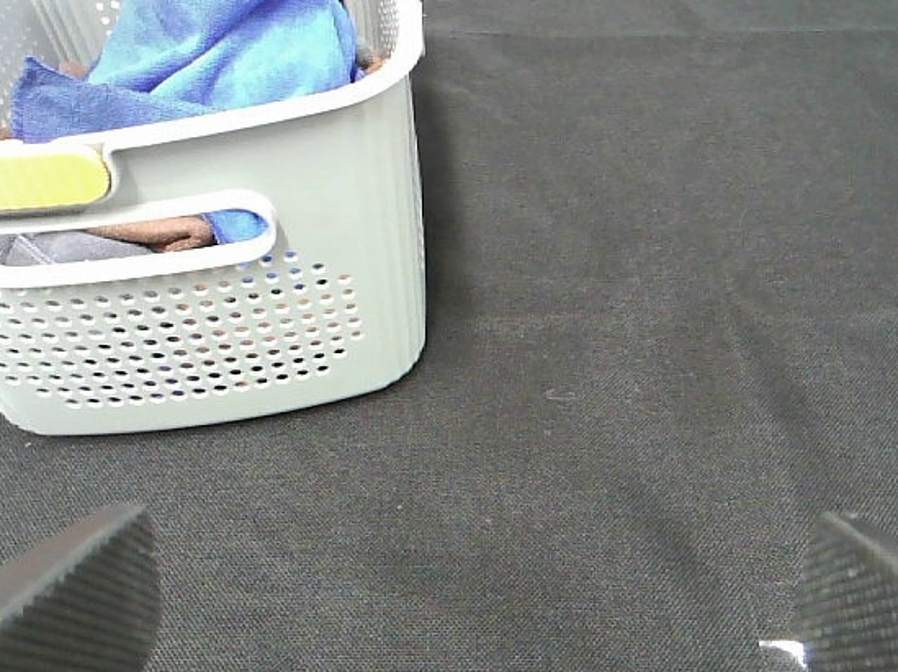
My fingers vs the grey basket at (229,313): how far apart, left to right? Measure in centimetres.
Something like 11.3 centimetres left.

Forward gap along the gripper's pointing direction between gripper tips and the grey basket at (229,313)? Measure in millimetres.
Something like 251 millimetres.

